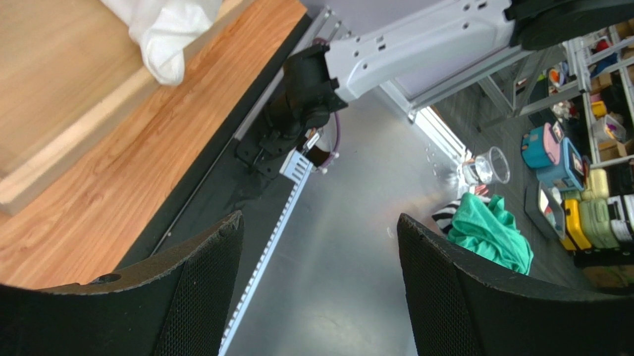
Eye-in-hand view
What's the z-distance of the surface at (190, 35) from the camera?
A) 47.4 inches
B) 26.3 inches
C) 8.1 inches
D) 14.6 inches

D

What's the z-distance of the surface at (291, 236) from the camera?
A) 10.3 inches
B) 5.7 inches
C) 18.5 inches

C

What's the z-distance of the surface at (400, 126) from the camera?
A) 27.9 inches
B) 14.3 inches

A

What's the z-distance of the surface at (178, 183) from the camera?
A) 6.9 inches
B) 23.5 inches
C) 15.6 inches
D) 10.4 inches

C

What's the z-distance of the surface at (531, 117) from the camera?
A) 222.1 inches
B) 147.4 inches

B

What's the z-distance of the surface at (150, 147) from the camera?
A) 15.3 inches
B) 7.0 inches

A

